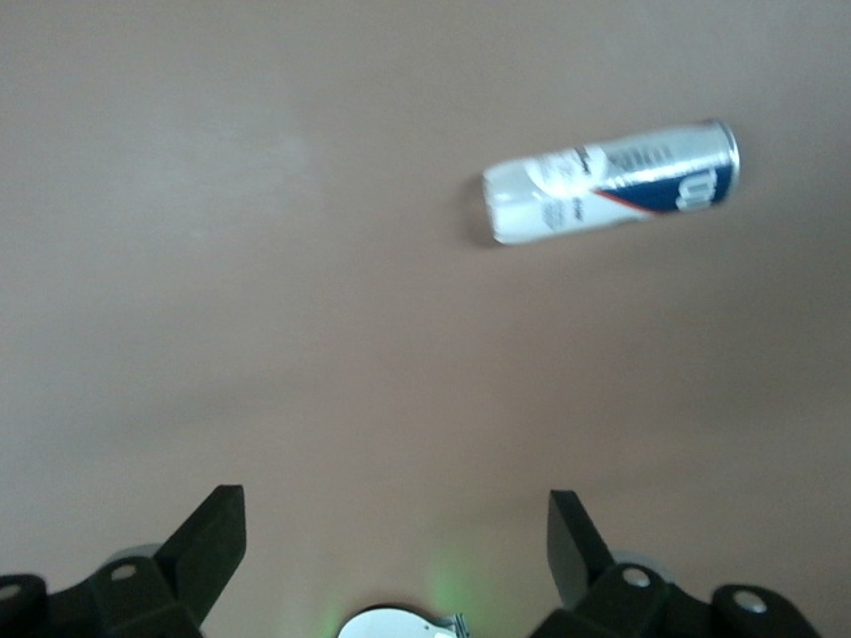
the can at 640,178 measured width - 7.1 cm
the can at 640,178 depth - 44.1 cm
